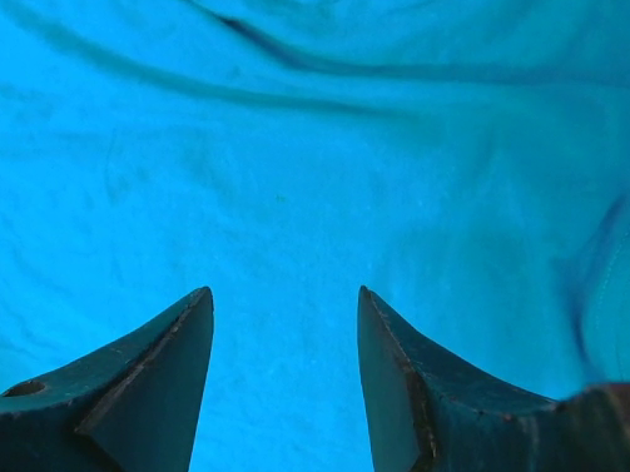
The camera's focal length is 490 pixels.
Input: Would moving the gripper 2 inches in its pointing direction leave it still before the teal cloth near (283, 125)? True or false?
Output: true
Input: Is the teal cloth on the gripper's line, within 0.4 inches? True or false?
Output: false
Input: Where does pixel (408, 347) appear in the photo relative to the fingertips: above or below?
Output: below
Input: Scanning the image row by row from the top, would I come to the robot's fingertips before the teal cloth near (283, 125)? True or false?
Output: false
